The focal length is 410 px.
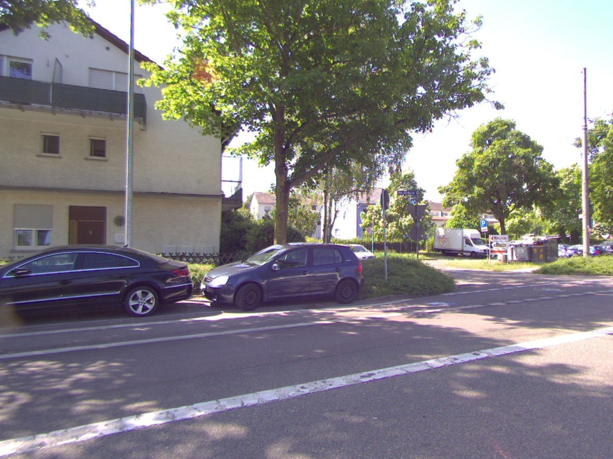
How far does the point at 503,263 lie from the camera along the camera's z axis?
23.3 metres

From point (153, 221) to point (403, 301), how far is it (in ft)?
39.5

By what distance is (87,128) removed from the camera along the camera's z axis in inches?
678

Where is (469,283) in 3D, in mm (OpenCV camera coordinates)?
(5986, 1888, 14539)

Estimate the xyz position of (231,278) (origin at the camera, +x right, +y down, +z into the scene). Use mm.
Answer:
(-1652, 1049, 9325)

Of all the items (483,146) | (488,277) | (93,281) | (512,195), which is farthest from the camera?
(512,195)

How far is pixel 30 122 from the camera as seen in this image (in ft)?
54.5

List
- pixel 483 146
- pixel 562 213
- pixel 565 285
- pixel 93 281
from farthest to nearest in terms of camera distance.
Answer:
pixel 562 213 → pixel 483 146 → pixel 565 285 → pixel 93 281

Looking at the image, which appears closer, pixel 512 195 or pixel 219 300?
pixel 219 300

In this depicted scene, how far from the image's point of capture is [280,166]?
13087 mm

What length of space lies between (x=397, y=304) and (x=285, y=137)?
658cm

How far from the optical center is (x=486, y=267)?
73.1 ft

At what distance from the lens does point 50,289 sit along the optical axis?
25.9 feet

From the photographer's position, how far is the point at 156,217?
18.0m

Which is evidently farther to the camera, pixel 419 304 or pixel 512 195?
pixel 512 195

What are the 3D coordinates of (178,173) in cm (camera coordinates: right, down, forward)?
(-550, -233, 1827)

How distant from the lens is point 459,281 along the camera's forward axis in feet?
50.1

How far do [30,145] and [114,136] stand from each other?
2899 mm

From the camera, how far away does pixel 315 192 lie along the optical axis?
23.0 meters

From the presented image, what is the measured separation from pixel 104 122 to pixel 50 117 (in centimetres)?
181

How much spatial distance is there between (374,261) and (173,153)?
998 centimetres

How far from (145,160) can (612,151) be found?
2357cm

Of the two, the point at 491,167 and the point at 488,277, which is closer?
the point at 488,277
